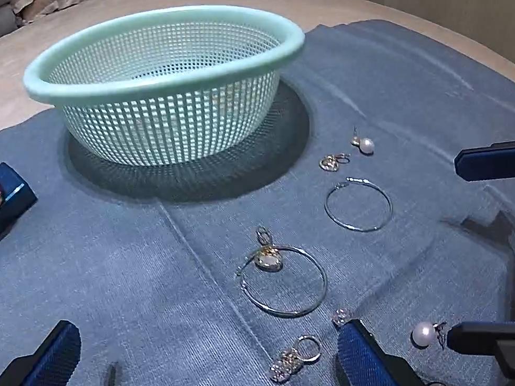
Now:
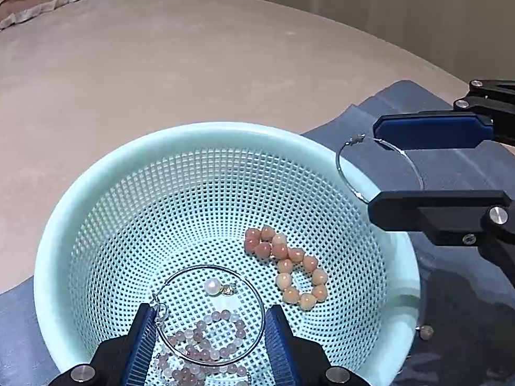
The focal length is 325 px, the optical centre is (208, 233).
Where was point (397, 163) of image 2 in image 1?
[354, 53]
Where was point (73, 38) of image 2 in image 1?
[105, 11]
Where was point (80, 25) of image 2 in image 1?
[113, 3]
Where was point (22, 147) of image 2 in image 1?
hidden
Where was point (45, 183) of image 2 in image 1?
hidden
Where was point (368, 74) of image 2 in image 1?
[350, 15]
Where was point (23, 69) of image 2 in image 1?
[61, 31]
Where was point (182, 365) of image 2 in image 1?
hidden
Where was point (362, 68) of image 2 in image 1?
[347, 12]
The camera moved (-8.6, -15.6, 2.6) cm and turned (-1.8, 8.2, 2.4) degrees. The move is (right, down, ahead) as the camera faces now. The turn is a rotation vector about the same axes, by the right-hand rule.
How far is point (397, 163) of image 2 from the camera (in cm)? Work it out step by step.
In image 1: (354, 53)
Lens distortion: too large to triangulate
Depth ≈ 30.4 cm
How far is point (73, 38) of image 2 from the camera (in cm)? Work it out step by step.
In image 1: (105, 11)
Lens distortion: too large to triangulate
Depth ≈ 57.4 cm
